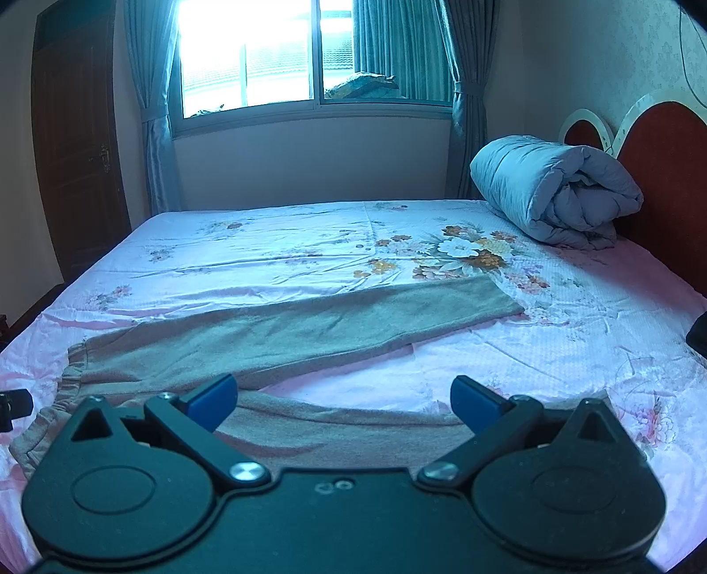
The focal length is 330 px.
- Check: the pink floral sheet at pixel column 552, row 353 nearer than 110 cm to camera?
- Yes.
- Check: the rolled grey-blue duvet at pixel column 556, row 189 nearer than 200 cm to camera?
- Yes.
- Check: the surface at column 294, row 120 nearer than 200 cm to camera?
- Yes.
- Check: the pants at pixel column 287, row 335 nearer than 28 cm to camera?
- No.
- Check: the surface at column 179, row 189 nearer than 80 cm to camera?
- No.
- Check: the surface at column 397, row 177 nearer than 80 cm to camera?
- No.
